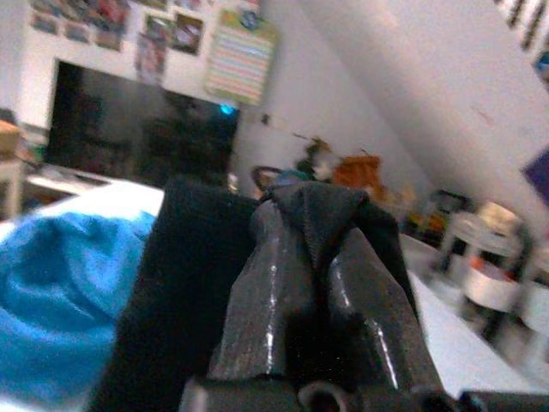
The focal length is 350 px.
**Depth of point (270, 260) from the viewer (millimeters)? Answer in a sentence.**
Point (270, 260) has a depth from the camera of 66 mm.

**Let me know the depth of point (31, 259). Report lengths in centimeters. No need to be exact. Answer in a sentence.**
From the lens, point (31, 259) is about 27 cm away.

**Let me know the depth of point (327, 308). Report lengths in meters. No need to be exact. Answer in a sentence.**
In this image, the depth of point (327, 308) is roughly 0.06 m.

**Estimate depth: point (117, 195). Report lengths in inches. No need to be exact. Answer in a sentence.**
In camera coordinates, point (117, 195) has a depth of 31 in.

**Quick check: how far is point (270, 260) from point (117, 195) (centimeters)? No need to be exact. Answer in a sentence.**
Point (117, 195) lies at a distance from point (270, 260) of about 81 cm.

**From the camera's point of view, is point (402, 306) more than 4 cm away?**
Yep.

